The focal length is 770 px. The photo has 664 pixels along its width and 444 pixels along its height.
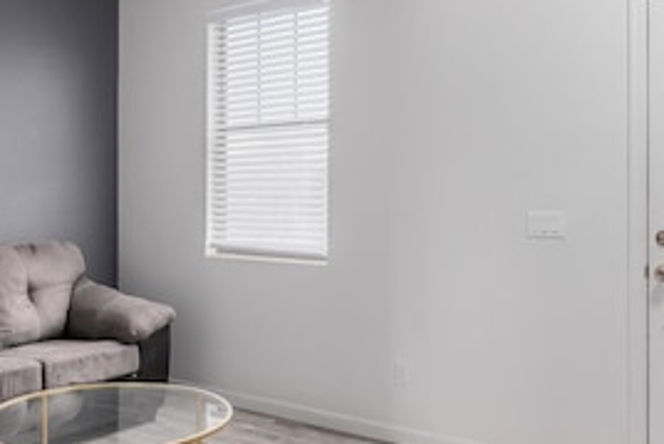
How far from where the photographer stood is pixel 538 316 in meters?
3.40

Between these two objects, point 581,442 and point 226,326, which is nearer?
point 581,442

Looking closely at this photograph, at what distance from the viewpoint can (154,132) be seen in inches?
189

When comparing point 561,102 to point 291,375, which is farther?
point 291,375

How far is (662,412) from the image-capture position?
124 inches

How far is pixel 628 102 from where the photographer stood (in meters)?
3.18

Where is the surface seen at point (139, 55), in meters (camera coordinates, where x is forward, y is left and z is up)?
(4.86, 1.25, 1.08)

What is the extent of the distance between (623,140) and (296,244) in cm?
180

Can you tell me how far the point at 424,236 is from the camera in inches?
146

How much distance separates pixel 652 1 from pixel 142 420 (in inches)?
102

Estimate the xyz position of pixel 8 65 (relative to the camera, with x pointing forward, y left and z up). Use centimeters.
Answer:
(431, 189, 91)

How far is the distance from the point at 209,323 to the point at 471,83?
2.09 meters

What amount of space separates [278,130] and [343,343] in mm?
1236

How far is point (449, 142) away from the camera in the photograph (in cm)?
363

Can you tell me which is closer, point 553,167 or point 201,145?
point 553,167

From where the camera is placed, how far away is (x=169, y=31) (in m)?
4.70

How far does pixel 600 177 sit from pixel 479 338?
0.89m

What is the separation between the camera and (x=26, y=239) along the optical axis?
175 inches

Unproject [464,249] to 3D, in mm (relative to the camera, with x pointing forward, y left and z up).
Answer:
(3600, -600, -123)

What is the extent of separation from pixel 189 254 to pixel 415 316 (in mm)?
1554

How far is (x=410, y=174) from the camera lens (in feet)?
12.3
